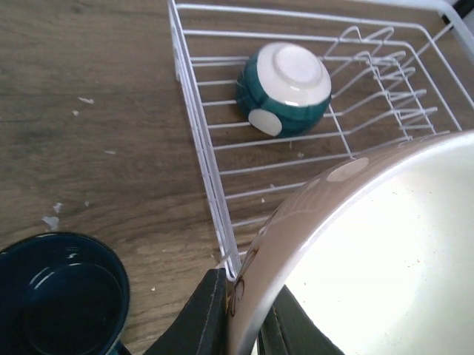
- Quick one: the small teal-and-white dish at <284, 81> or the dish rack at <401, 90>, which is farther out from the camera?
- The dish rack.
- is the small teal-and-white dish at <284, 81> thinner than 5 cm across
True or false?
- False.
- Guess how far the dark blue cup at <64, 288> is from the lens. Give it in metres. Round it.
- Approx. 0.24 m.
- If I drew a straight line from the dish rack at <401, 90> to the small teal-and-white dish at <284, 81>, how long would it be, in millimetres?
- Approx. 299 mm.
